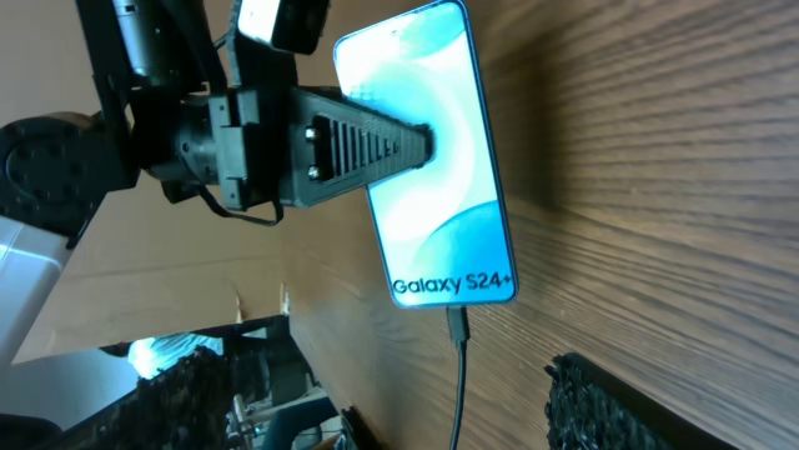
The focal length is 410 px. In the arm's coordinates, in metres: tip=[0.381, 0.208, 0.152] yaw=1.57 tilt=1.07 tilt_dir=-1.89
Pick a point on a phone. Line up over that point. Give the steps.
Phone: pixel (406, 61)
Where the gripper would land: (723, 277)
Error right in the picture ~ -0.109 m
Error up in the picture ~ 0.100 m
Picture right, in the arm's axes = (cos(yaw), sin(yaw)) = (cos(1.57), sin(1.57)) = (0.001, 1.000)
Picture up, in the arm's axes = (-sin(yaw), cos(yaw)) = (-1.000, 0.001)
Move = error right * picture right + error up * picture up = -0.109 * (0.001, 1.000) + 0.100 * (-1.000, 0.001) = (-0.100, -0.109) m
Goal = tip + move = (0.381, 0.208) + (-0.100, -0.109) = (0.281, 0.099) m
Distance to move = sqrt((-0.100)**2 + (-0.109)**2) = 0.148 m
Lined up to begin with (within 0.02 m)? 0.148 >= 0.02, so no
